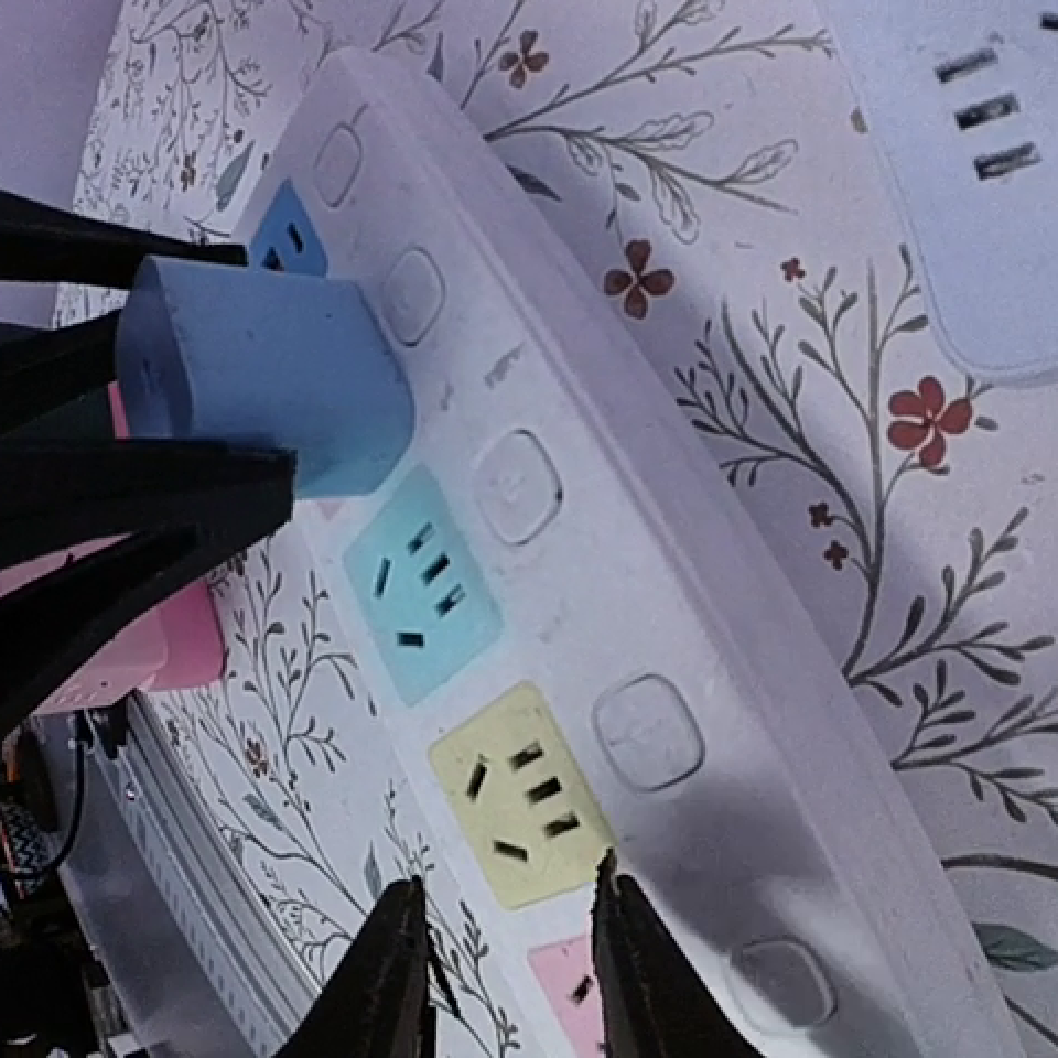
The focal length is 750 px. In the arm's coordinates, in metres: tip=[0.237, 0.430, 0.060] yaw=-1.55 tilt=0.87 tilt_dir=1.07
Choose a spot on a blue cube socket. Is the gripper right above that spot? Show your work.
Blue cube socket: pixel (415, 574)
Spot straight below the gripper: (600, 858)
Offset right in the picture ≈ -0.040 m
Offset up in the picture ≈ 0.042 m
Picture right, in the arm's axes = (cos(yaw), sin(yaw)) = (cos(-1.55), sin(-1.55)) = (0.021, -1.000)
Picture up, in the arm's axes = (-sin(yaw), cos(yaw)) = (1.000, 0.021)
Move = offset right × picture right + offset up × picture up = -0.040 × (0.021, -1.000) + 0.042 × (1.000, 0.021) = (0.041, 0.041) m
Goal = tip + move = (0.237, 0.430) + (0.041, 0.041) = (0.278, 0.471) m
Length of the move = √(0.041² + 0.041²) = 0.058 m
Lined up (within 0.02 m)? 0.058 ≥ 0.02, so no
